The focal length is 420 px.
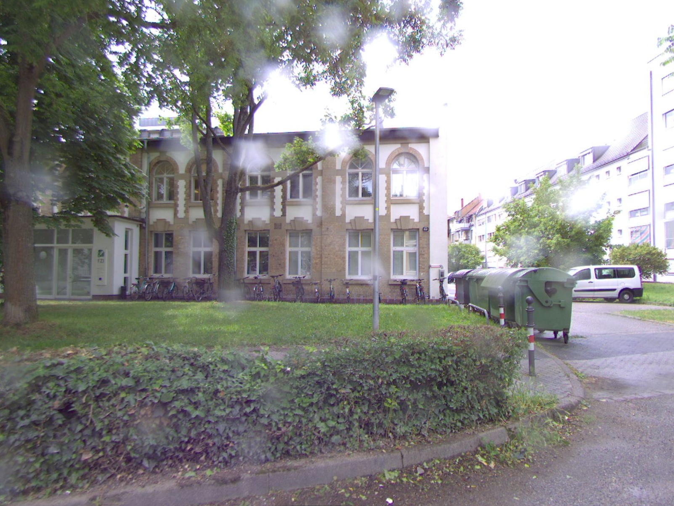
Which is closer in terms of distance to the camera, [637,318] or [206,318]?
[206,318]

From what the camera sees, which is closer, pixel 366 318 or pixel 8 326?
pixel 8 326

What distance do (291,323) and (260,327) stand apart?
81cm

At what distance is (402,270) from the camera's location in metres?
19.6

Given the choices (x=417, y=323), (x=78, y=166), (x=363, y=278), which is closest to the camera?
(x=417, y=323)

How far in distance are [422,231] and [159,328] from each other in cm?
1367

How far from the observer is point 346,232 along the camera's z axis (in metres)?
20.0

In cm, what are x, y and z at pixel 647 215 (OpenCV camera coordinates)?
(2835, -333, 3927)

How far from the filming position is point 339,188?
19827 millimetres

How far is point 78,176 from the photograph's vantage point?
12901mm

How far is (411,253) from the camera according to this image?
65.8ft

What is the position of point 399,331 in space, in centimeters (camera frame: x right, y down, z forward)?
(122, 148, 823)

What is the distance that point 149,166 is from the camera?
2085cm

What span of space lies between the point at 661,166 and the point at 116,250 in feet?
144

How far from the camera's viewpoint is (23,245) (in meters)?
7.55

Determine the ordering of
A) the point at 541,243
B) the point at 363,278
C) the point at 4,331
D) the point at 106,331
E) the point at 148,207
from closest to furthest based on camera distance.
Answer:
the point at 4,331 < the point at 106,331 < the point at 363,278 < the point at 148,207 < the point at 541,243

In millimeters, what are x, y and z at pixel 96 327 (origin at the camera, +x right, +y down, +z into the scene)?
(-4805, 1433, 8078)

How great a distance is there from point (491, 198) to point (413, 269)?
6521 centimetres

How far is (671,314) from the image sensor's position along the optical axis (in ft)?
40.6

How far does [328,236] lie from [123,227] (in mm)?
10343

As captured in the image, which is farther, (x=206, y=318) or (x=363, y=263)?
(x=363, y=263)

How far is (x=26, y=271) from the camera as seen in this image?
757 cm

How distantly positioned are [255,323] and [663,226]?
137 ft
